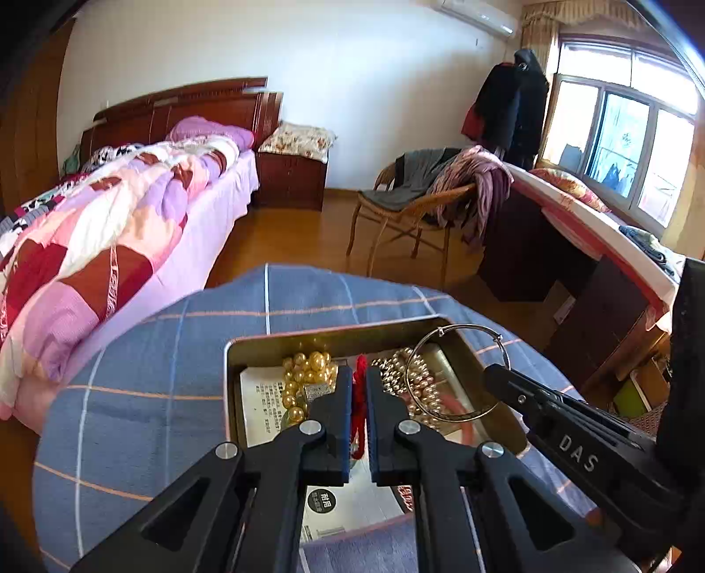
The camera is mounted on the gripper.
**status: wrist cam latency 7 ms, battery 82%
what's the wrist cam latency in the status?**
The wrist cam latency is 7 ms.

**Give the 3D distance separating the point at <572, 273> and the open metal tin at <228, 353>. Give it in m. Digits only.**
1.77

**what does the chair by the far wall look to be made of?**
It looks like wicker or rattan.

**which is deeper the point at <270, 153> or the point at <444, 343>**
point at <270, 153>

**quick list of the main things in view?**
bed, nightstand, wicker chair, clothes, window, cloth-covered table, tin with jewelry, gripper

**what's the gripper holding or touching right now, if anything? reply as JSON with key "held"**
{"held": "red cord or string"}

